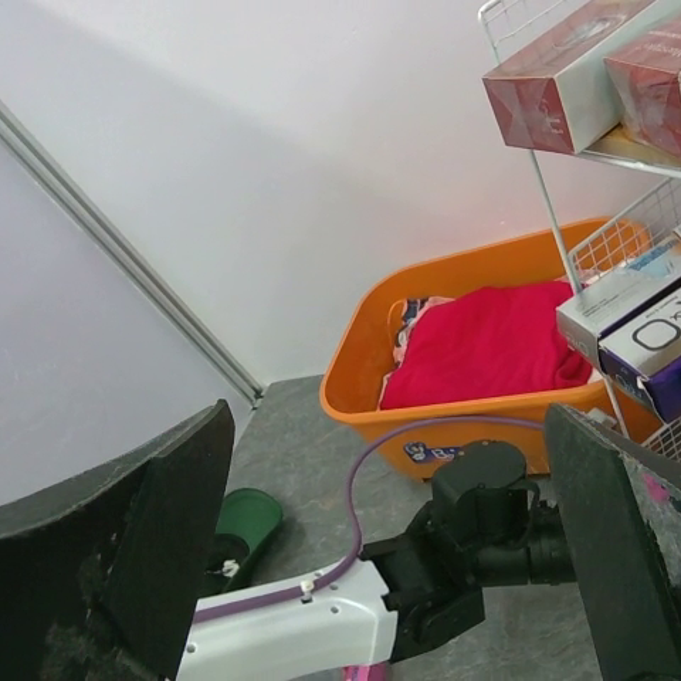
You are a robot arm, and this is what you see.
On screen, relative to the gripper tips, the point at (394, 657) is lower.
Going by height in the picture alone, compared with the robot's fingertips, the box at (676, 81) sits higher.
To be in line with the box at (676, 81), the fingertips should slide 10.3 centimeters to the right.
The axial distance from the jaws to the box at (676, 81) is 11.6 centimeters.
